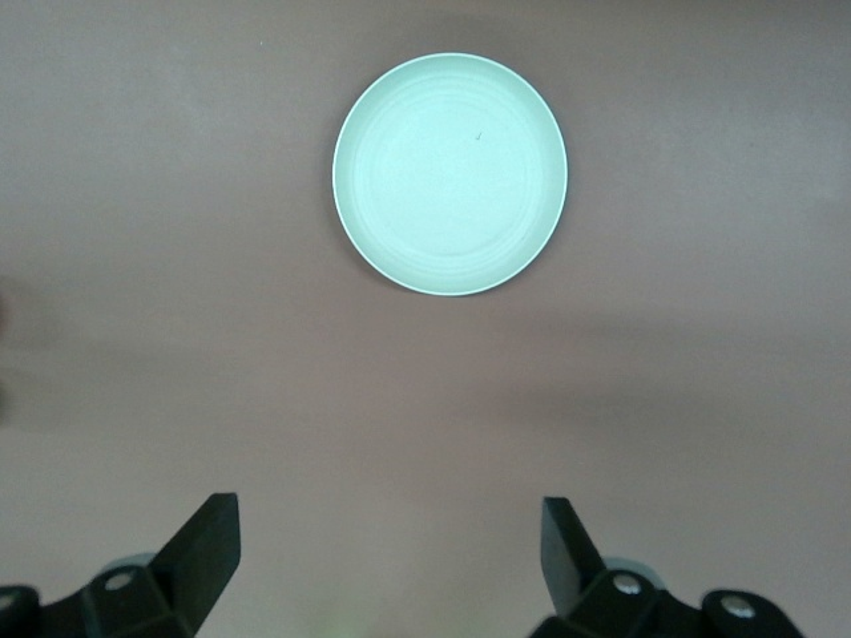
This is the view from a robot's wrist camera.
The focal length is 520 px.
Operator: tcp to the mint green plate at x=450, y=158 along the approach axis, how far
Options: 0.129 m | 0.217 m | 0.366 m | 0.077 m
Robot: 0.366 m
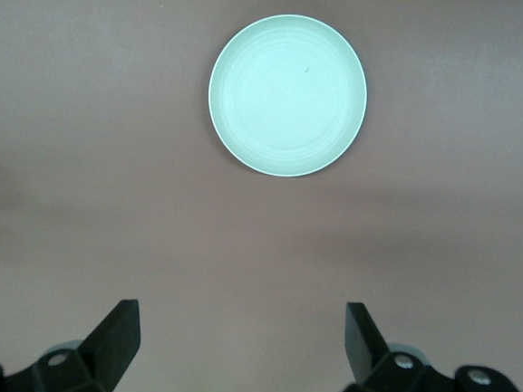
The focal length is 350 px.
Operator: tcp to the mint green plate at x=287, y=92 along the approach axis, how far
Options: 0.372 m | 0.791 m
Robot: 0.372 m
